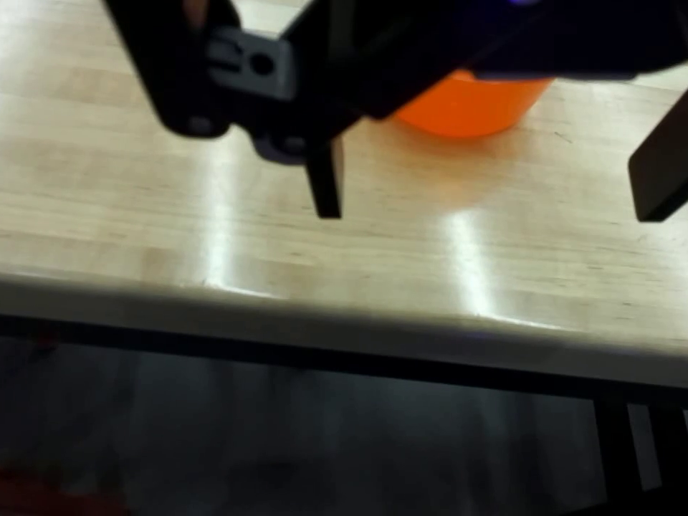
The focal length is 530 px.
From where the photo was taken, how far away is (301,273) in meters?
0.20

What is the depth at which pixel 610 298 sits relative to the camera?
210 millimetres

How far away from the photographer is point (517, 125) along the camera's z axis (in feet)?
0.85

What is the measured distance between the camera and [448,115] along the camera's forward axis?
0.23 metres

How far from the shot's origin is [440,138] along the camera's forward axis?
24.8 cm

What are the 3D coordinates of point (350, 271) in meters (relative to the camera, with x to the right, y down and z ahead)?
(0.003, 0.005, 0.206)

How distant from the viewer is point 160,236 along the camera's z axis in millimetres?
207

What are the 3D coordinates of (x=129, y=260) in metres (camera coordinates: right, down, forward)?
(-0.079, 0.001, 0.200)

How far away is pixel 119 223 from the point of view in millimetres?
208

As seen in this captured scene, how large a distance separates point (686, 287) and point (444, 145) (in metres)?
0.12

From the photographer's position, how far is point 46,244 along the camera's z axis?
0.659ft

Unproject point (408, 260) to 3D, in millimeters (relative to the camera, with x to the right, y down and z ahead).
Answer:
(26, 1, 211)

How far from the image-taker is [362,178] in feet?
0.76
